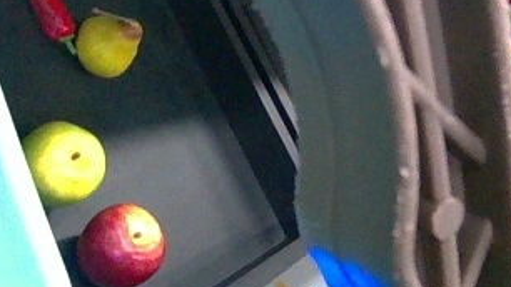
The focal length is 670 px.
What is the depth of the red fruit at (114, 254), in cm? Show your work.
Actual span ≈ 8.3 cm
Edges: (89, 279), (153, 216)
Span in pixels = sqrt((153 - 89)^2 + (279 - 216)^2) = 90 px
Distance from the camera = focal length * actual span / span in pixels = 670 * 8.3 / 90 = 61.8 cm
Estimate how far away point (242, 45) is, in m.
0.977
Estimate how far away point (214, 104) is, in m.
0.962
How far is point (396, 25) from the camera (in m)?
0.064
